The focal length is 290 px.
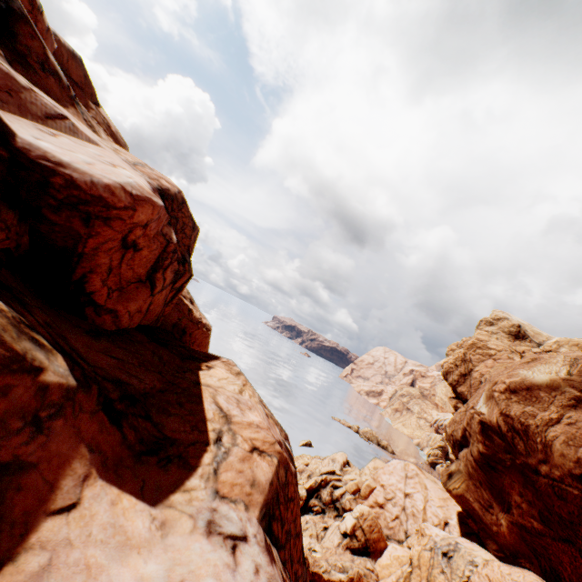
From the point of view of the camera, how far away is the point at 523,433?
1861cm

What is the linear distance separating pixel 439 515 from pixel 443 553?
5527 millimetres

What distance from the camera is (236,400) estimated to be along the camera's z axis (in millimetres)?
12211

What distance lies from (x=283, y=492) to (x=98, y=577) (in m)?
6.22

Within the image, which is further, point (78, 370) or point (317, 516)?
point (317, 516)

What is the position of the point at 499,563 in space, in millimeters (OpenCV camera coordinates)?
(13884, 18119, 19359)

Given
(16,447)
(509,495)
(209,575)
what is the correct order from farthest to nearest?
(509,495) → (209,575) → (16,447)

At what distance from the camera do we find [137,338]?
41.8ft

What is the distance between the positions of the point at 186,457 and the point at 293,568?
208 inches

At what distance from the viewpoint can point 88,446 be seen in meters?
6.88

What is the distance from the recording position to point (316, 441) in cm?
5678

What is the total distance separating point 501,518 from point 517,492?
2718 millimetres

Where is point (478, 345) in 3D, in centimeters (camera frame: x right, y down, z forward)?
(3727, 1074, 5775)

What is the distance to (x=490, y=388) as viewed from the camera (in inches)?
832

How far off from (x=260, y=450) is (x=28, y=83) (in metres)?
16.4

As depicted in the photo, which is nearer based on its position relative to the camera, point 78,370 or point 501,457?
point 78,370

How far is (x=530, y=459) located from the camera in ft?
59.7

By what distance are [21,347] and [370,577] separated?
3210cm

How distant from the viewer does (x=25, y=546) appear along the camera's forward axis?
16.4 feet

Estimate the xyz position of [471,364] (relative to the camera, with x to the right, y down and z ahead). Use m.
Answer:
(35.28, 14.31, 56.88)

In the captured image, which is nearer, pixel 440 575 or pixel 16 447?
pixel 16 447

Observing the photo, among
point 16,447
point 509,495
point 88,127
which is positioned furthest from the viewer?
point 509,495

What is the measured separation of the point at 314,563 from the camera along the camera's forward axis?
24.7 m
